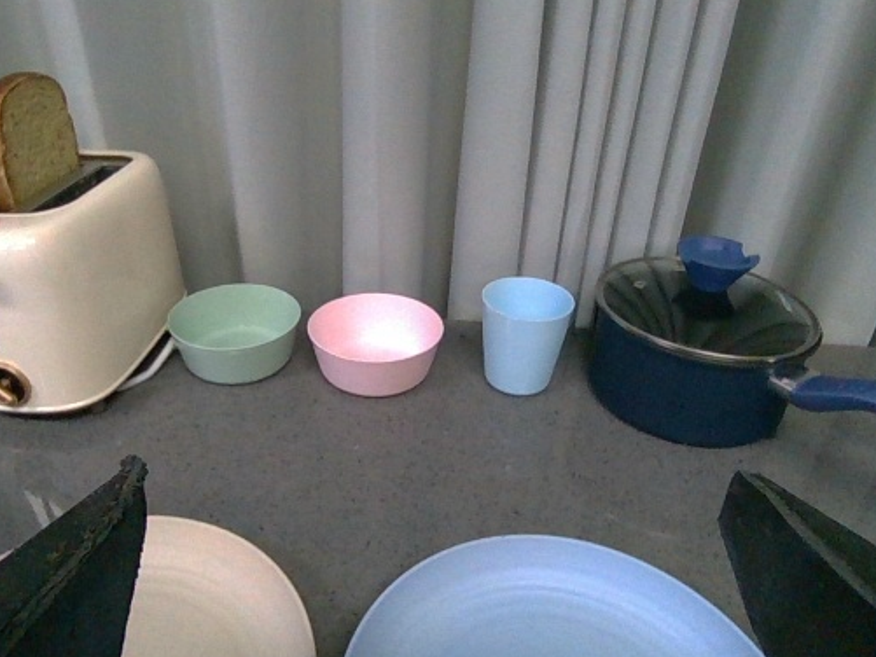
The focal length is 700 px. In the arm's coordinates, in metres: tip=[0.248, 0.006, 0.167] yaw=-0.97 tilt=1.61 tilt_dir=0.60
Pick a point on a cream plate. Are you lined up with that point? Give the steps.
Cream plate: pixel (222, 652)
Going straight down, the gripper lands: below the image
Gap right in the image ≈ -0.094 m
Gap up in the image ≈ 0.170 m
Image right, in the arm's axes = (cos(yaw), sin(yaw)) = (cos(-0.97), sin(-0.97)) = (0.565, -0.825)
Image up, in the arm's axes = (-sin(yaw), cos(yaw)) = (0.825, 0.565)
Move = gap right * image right + gap up * image up = -0.094 * (0.565, -0.825) + 0.170 * (0.825, 0.565) = (0.087, 0.174) m
Target = tip + move = (0.248, 0.006) + (0.087, 0.174) = (0.335, 0.180) m
Distance to move = sqrt(0.087^2 + 0.174^2) = 0.195 m
Lined up (within 0.02 m)? 0.195 >= 0.02, so no
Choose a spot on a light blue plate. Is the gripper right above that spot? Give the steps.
Light blue plate: pixel (563, 652)
Going straight down, the gripper lands: below the image
Gap right in the image ≈ 0.090 m
Gap up in the image ≈ 0.176 m
Image right, in the arm's axes = (cos(yaw), sin(yaw)) = (cos(-0.97), sin(-0.97)) = (0.565, -0.825)
Image up, in the arm's axes = (-sin(yaw), cos(yaw)) = (0.825, 0.565)
Move = gap right * image right + gap up * image up = 0.090 * (0.565, -0.825) + 0.176 * (0.825, 0.565) = (0.196, 0.025) m
Target = tip + move = (0.248, 0.006) + (0.196, 0.025) = (0.444, 0.031) m
Distance to move = sqrt(0.196^2 + 0.025^2) = 0.198 m
Lined up (within 0.02 m)? 0.198 >= 0.02, so no
